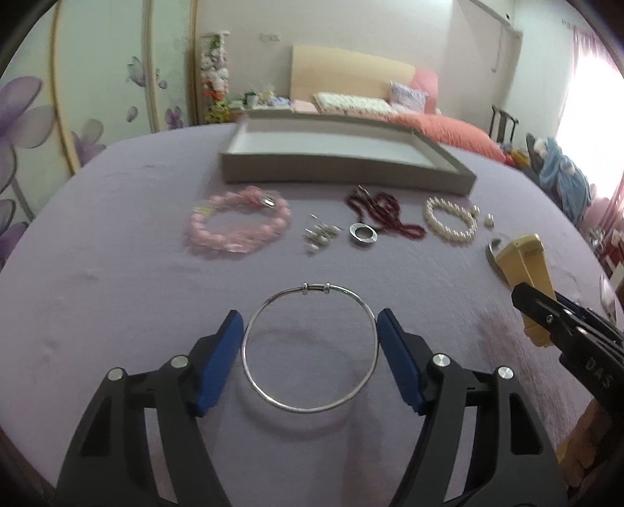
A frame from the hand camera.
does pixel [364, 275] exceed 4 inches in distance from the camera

Yep

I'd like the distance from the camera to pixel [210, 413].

The depth is 3.8 inches.

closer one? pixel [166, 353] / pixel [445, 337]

The nearer one is pixel [166, 353].

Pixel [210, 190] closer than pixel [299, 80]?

Yep

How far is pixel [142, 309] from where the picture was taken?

It's 5.2 inches away.

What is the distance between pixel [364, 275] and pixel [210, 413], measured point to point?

That's roughly 5.4 inches.

